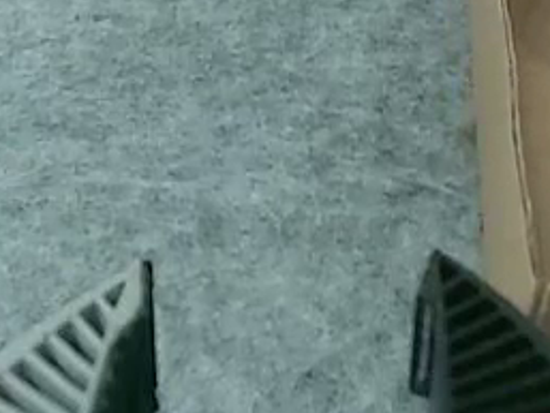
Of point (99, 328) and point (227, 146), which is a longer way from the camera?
point (227, 146)
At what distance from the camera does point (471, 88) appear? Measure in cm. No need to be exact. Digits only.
28
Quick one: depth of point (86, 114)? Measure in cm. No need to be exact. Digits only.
28
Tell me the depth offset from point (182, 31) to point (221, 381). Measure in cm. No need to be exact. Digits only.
-8
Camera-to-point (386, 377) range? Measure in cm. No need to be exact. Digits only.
22
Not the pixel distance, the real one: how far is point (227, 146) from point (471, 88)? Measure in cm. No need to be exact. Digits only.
7
